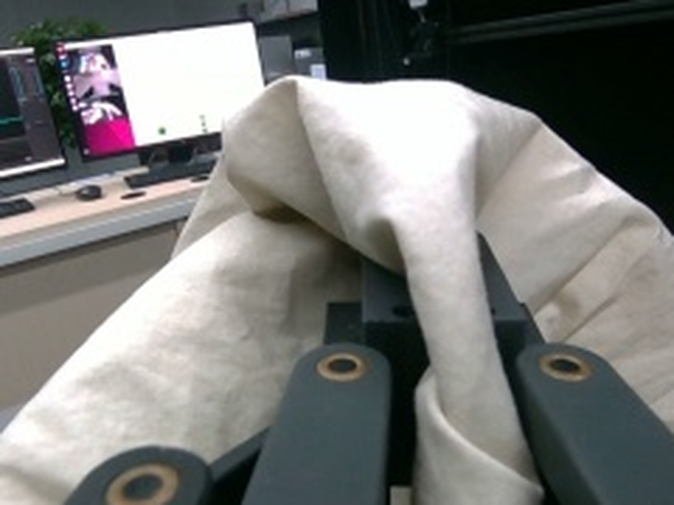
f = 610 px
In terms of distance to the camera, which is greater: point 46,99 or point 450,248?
Point 46,99
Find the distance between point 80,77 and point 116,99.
0.12 m
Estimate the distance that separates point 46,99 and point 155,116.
0.31 m
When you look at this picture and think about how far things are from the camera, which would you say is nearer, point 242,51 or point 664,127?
Point 664,127
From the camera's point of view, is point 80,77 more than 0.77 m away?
Yes
